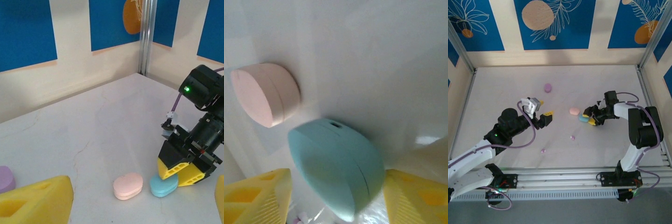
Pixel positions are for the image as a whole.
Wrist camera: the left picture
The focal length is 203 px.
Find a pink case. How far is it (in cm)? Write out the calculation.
Location: (127, 186)
Endpoints: (113, 191), (143, 180)
Size in the image = sqrt((143 - 113)**2 + (191 - 180)**2) = 32 px
Actual size ~ 5.9 cm
Distance from the camera = focal length * actual size / size in the image = 203 * 5.9 / 32 = 37.4 cm
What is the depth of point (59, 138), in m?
0.502
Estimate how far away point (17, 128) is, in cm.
51.7
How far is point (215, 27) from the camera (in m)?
0.672
